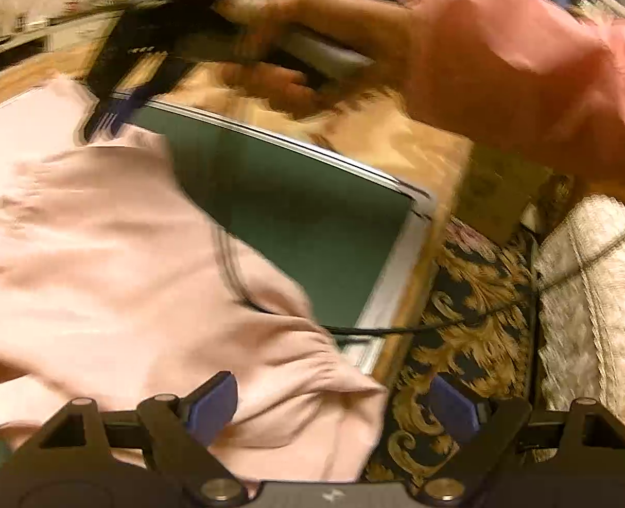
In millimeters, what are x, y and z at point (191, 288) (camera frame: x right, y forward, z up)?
(-61, 184, -17)

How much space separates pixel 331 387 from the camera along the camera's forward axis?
6.55 inches

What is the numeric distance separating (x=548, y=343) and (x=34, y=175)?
2.766 ft

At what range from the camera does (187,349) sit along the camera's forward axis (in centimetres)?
15.9

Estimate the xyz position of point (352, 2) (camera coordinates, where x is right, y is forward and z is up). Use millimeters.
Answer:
(20, 183, 144)

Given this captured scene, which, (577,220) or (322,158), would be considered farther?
(577,220)

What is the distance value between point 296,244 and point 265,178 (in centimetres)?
8.0

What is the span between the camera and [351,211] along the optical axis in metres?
0.289

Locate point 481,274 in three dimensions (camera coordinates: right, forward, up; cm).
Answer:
(48.5, 102.5, -5.5)

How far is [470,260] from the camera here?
1.066 metres

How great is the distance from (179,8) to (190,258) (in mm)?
155

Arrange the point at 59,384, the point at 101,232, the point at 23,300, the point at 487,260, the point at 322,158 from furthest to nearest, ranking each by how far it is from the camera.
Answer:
the point at 487,260
the point at 322,158
the point at 101,232
the point at 23,300
the point at 59,384

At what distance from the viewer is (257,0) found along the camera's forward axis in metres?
0.186

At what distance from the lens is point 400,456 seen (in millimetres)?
611

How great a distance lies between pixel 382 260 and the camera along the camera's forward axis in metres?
0.254

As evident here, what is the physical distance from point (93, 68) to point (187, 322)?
0.569 feet

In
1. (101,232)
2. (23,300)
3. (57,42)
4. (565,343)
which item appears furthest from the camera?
(57,42)

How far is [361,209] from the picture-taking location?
11.57 inches

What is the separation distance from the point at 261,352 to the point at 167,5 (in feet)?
0.688

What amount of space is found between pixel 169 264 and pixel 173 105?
27.1 centimetres

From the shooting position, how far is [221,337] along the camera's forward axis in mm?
167

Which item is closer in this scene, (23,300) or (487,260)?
(23,300)

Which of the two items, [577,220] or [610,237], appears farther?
[577,220]
